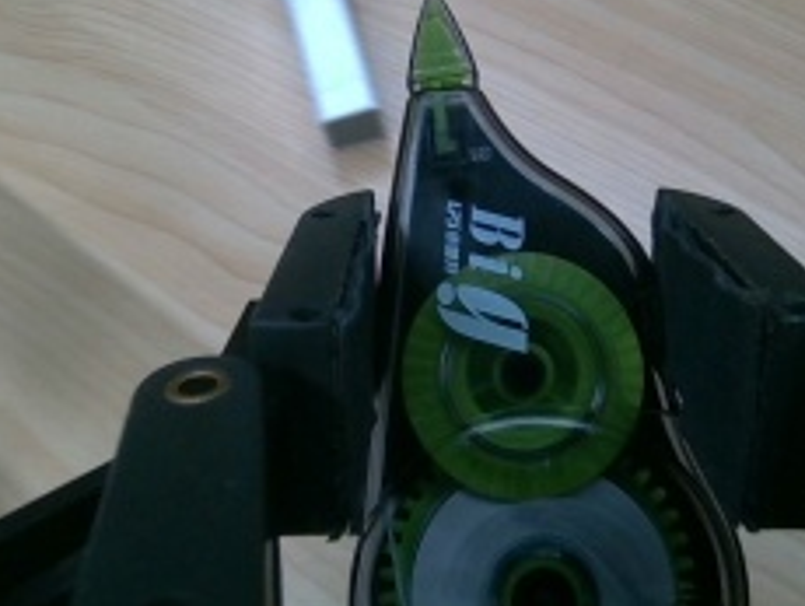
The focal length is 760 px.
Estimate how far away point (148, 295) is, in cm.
23.3
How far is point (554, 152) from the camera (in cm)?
24.6
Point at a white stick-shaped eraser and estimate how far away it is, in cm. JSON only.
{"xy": [323, 40], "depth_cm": 24.7}
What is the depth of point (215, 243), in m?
0.239
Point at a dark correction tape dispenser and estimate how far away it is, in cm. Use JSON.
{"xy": [505, 355], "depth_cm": 8.8}
